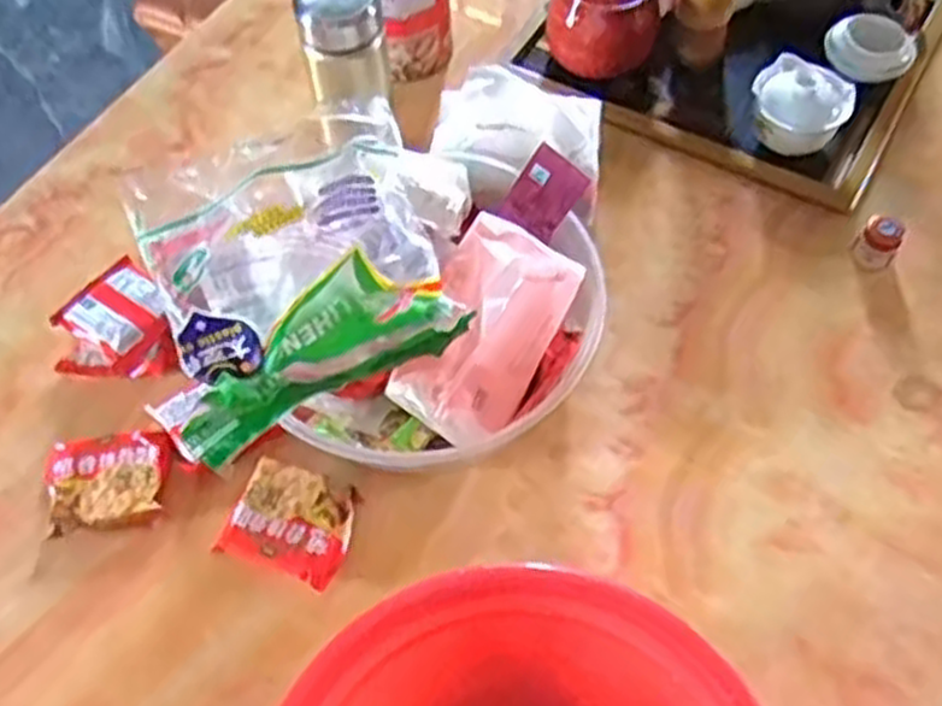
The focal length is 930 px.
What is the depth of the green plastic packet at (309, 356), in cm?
64.7
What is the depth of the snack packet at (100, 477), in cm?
72.9
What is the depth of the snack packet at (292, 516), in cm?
71.0
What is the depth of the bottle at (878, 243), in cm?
85.3
